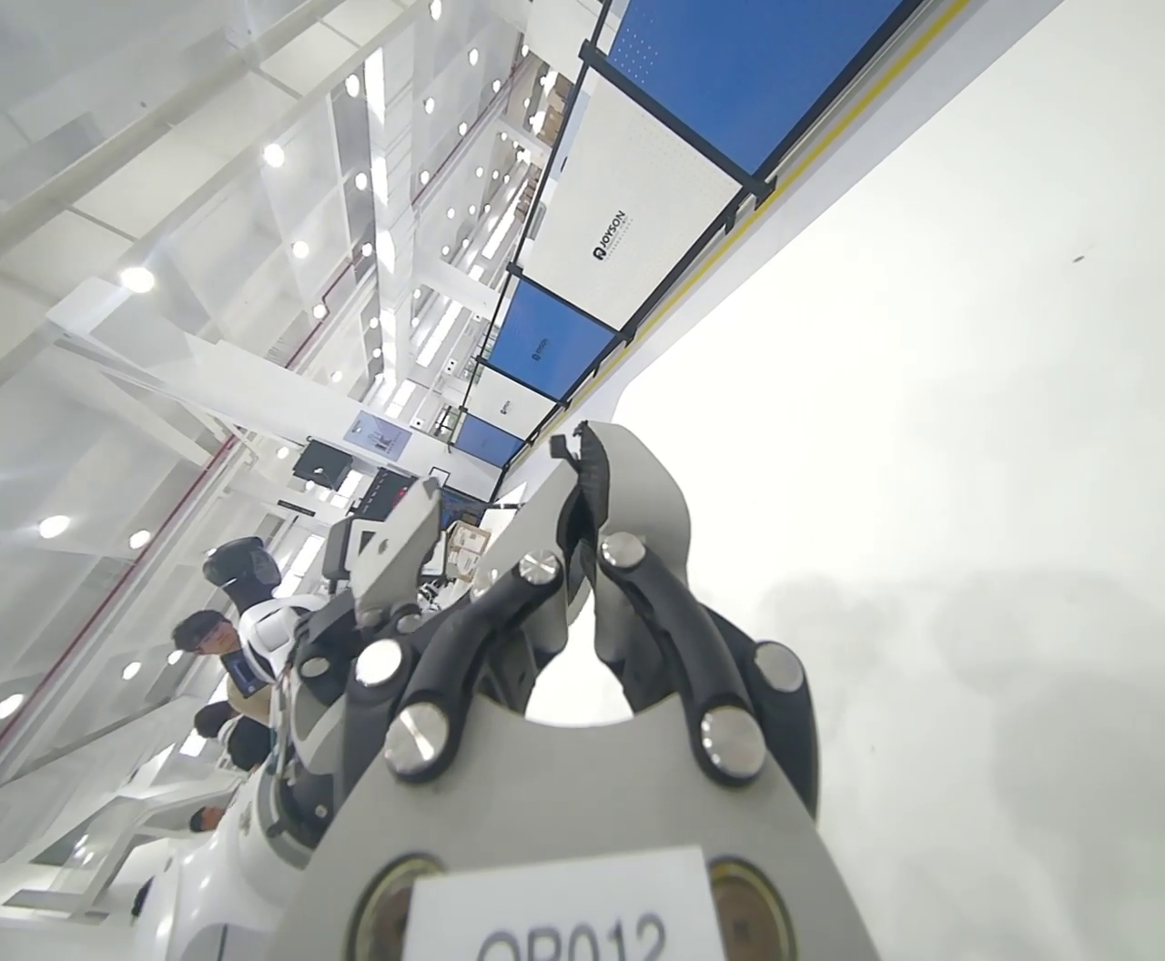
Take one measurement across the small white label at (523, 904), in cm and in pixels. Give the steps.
Physical size ≈ 3.2 cm
Edge pixels: (410, 904), (713, 904)
Size in the image = 713 − 410 = 303 px
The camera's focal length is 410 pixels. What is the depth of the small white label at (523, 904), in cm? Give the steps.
Depth = focal length × physical size ÷ size in the image = 410 × 3.2 ÷ 303 = 4.3 cm
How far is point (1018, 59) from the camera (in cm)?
26.8
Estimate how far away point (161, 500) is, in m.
3.957
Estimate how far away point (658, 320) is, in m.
2.466
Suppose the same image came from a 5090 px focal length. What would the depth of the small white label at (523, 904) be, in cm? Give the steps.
Depth = focal length × physical size ÷ size in the image = 5090 × 3.2 ÷ 303 = 53.8 cm
